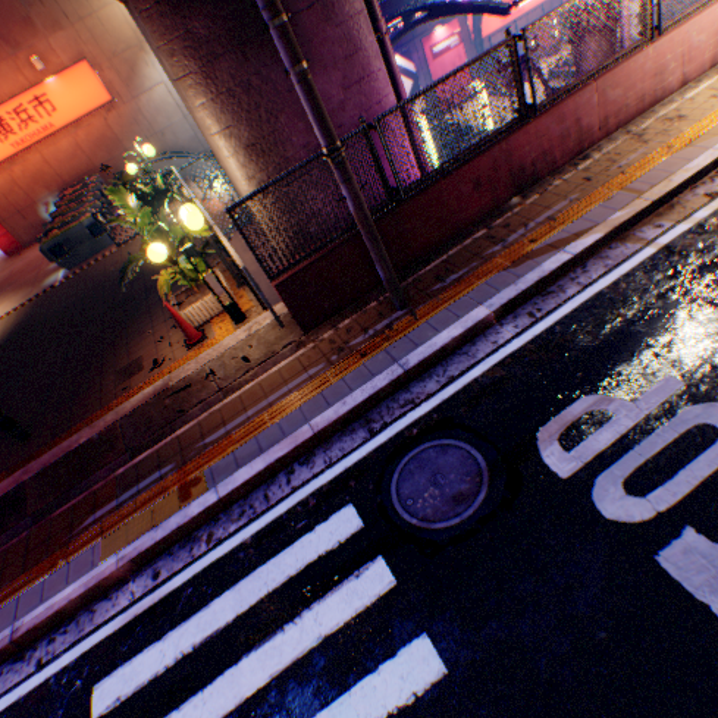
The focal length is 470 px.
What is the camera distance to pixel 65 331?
11.6m

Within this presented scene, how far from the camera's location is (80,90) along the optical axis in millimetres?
19503

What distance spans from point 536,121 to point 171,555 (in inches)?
317

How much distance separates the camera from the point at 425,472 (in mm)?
5012

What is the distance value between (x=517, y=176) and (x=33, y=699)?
9304mm

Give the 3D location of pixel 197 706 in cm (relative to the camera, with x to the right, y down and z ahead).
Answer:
(-145, 314, 422)

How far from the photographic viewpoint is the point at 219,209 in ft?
51.6

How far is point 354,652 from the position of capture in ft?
13.1

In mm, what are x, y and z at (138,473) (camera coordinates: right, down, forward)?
(-3097, 1623, 6664)

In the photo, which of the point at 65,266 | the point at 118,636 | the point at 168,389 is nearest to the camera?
the point at 118,636

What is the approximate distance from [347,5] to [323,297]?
14.2ft

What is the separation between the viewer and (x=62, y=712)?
15.5ft

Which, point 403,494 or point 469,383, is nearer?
point 403,494

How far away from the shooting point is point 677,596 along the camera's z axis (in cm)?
337

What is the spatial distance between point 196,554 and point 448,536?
3.00m

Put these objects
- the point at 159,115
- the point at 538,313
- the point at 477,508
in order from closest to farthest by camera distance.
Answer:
1. the point at 477,508
2. the point at 538,313
3. the point at 159,115

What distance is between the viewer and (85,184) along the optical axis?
19.4 m

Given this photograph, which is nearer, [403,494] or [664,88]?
[403,494]

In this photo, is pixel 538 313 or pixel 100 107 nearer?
pixel 538 313

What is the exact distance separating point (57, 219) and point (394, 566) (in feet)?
57.0

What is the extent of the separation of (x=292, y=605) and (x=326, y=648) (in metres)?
0.57

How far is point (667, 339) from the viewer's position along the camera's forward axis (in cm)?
497

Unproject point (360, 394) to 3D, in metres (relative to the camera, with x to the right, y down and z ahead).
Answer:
(0.03, 0.46, 5.98)
